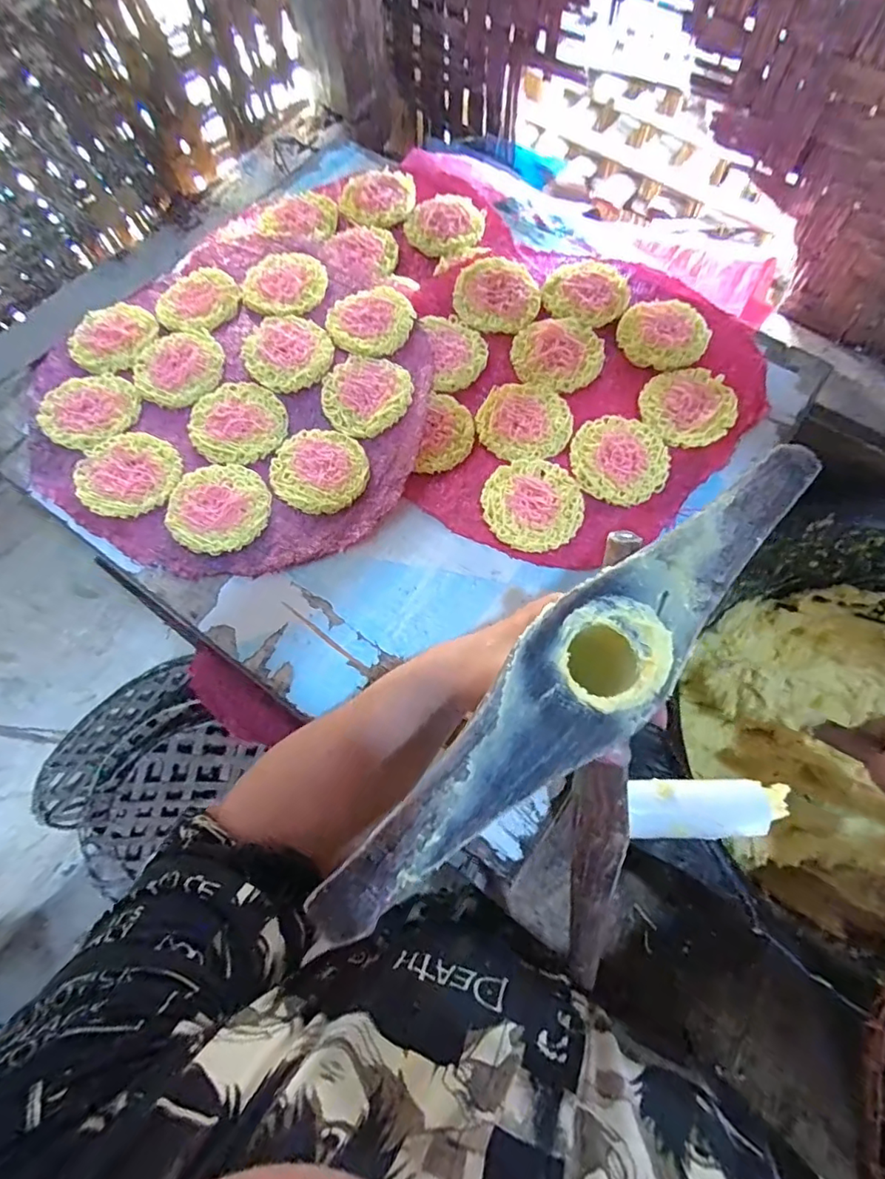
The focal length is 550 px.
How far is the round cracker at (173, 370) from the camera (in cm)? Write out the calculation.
Opposite edges: (132, 370), (224, 370)
True size ≈ 8.1 cm
Size in pixels = 224 - 132 = 92 px
Distance = focal length * true size / size in pixels = 550 * 8.1 / 92 = 48.4 cm
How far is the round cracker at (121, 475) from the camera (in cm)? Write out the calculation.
Opposite edges: (72, 475), (182, 475)
True size ≈ 9.0 cm
Size in pixels = 182 - 72 = 110 px
Distance = focal length * true size / size in pixels = 550 * 9.0 / 110 = 45.0 cm
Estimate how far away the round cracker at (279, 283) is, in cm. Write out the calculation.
Opposite edges: (242, 283), (328, 283)
True size ≈ 8.2 cm
Size in pixels = 328 - 242 = 86 px
Distance = focal length * true size / size in pixels = 550 * 8.2 / 86 = 52.4 cm
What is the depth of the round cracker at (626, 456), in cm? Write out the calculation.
Opposite edges: (568, 458), (671, 458)
True size ≈ 8.5 cm
Size in pixels = 671 - 568 = 103 px
Distance = focal length * true size / size in pixels = 550 * 8.5 / 103 = 45.4 cm
